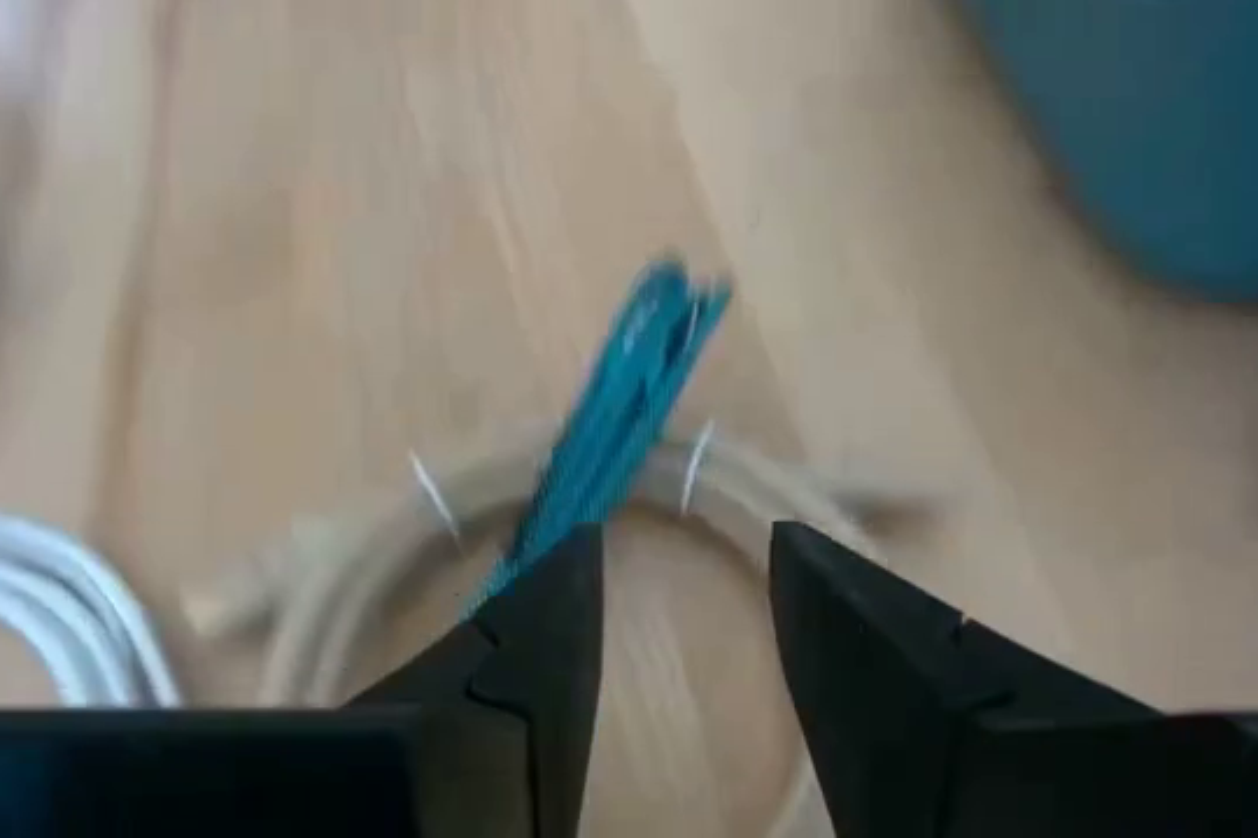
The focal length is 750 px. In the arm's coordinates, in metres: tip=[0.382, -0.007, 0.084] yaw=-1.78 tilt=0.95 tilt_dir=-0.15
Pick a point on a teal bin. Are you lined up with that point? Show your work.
Teal bin: at (1184, 94)
Spot straight below the gripper: (683, 691)
Offset right in the image ~ 0.130 m
Offset up in the image ~ 0.127 m
Image right, in the arm's axes = (cos(yaw), sin(yaw)) = (cos(-1.78), sin(-1.78)) = (-0.208, -0.978)
Image up, in the arm's axes = (-sin(yaw), cos(yaw)) = (0.978, -0.208)
Move = offset right * image right + offset up * image up = 0.130 * (-0.208, -0.978) + 0.127 * (0.978, -0.208) = (0.097, -0.154) m
New position = tip + move = (0.382, -0.007) + (0.097, -0.154) = (0.479, -0.161) m
Distance to move = sqrt(0.097**2 + (-0.154)**2) = 0.182 m
Lined up (within 0.02 m)? 0.182 >= 0.02, so no
